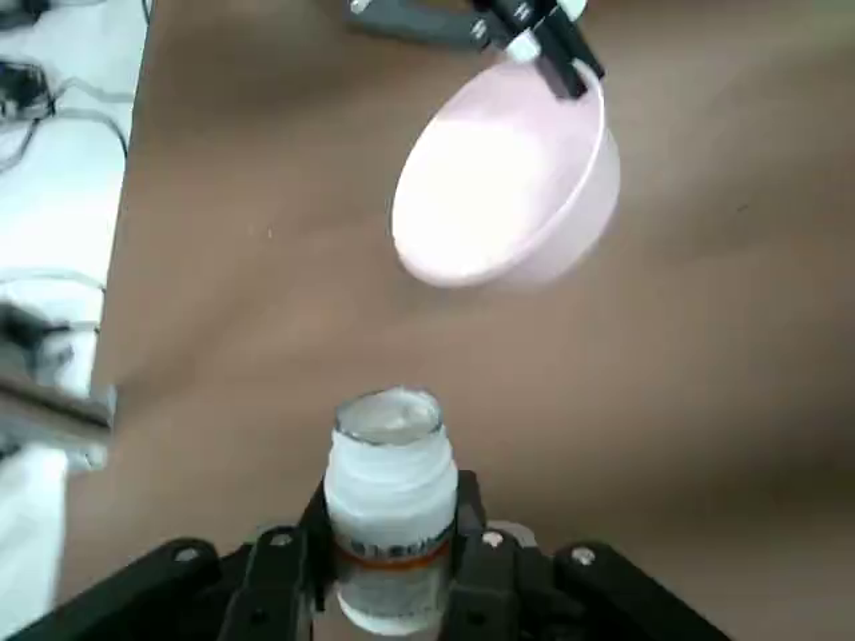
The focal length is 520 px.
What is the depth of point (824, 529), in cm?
34.1
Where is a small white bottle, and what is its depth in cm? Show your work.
Pixel: (390, 481)
Edges: (329, 511), (454, 511)
Span in the image = 454 - 329 = 125 px
Real span ≈ 3.0 cm
Distance = focal length · real span / span in the image = 520 · 3.0 / 125 = 12.5 cm
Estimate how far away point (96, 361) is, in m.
0.51
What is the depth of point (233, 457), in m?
0.44
